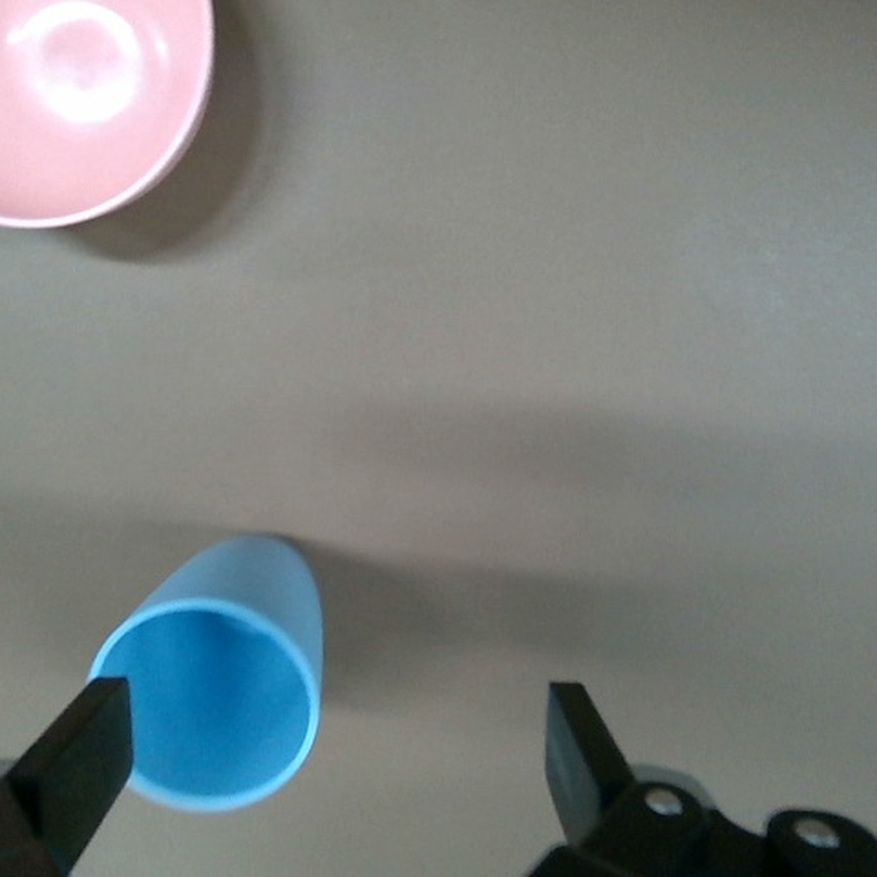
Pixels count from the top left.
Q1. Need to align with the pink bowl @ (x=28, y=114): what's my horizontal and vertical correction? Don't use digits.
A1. Left fourteen centimetres, up eighteen centimetres

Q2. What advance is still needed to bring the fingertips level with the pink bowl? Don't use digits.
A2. Fifteen centimetres

